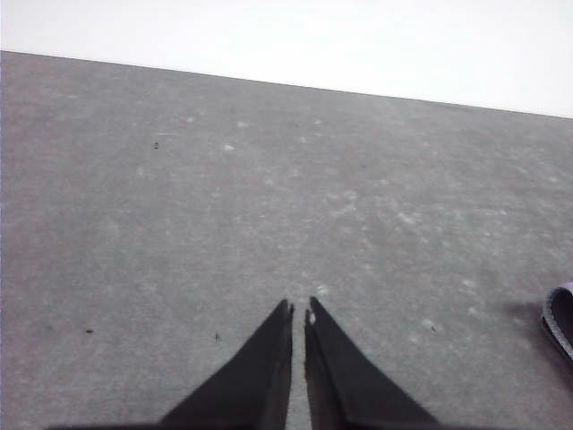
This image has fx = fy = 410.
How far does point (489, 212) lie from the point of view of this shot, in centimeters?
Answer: 44.4 centimeters.
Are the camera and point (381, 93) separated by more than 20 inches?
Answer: Yep.
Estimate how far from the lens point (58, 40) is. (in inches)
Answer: 24.8 inches.
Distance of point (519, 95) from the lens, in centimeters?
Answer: 79.3 centimeters.
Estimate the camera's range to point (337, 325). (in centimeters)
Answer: 10.5 centimeters.
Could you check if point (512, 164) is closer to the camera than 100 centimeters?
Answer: Yep.
